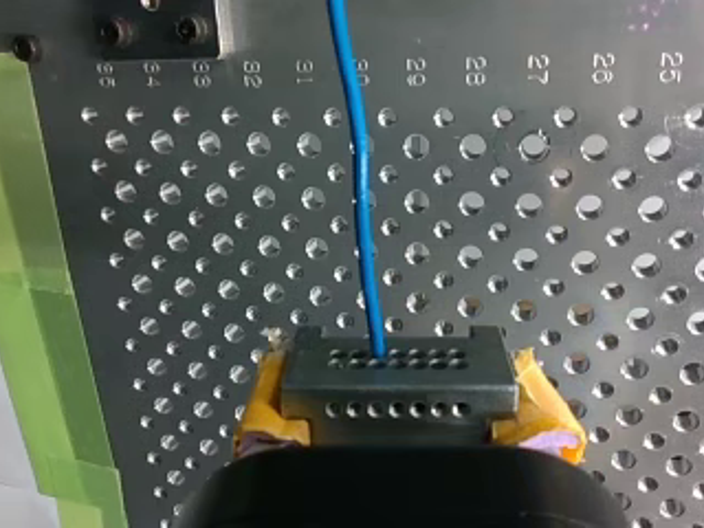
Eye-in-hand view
Prompt: Which object has the greater depth, the spot at pixel (408, 192) or the spot at pixel (377, 458)?
Response: the spot at pixel (408, 192)

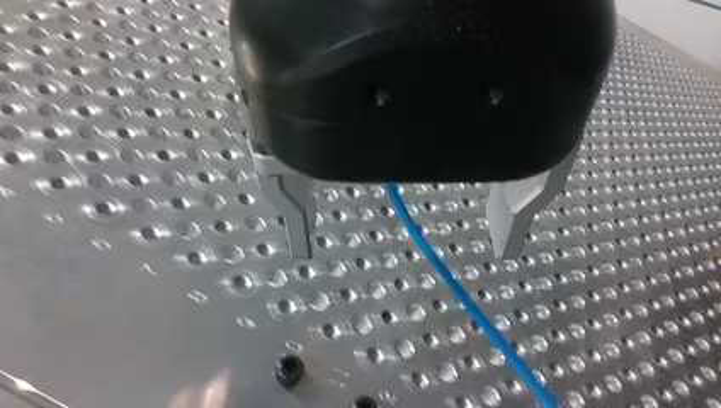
Prompt: Which object has the greater depth, the spot at pixel (652, 192) or the spot at pixel (405, 218)?
Response: the spot at pixel (652, 192)

